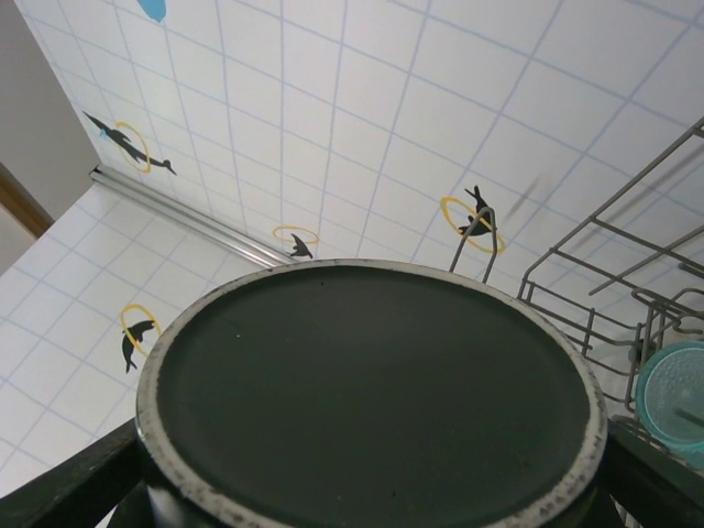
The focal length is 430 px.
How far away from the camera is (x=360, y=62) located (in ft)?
1.397

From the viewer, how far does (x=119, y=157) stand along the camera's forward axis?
0.826m

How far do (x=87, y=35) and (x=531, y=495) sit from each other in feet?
2.422

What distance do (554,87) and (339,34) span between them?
8.04 inches

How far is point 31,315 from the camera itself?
75.7cm

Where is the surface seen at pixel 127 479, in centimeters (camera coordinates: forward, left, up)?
(6.5, 3.5, -3.3)

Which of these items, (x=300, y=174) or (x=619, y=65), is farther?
(x=300, y=174)

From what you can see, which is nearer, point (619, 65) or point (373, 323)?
point (373, 323)

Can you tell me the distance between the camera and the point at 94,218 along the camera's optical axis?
853mm

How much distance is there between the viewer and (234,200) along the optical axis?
763mm

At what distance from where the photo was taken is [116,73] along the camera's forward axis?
24.35 inches

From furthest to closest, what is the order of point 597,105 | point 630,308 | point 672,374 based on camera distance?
point 630,308
point 597,105
point 672,374

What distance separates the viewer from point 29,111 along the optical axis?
1701 millimetres

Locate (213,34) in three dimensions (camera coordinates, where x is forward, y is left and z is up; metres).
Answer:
(0.481, 0.160, 0.259)

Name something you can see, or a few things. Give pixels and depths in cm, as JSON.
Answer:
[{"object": "teal cup", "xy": [674, 396], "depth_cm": 21.2}]

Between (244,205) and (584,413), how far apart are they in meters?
0.740

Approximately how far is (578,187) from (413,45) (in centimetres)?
21.3

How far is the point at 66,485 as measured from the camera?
58mm
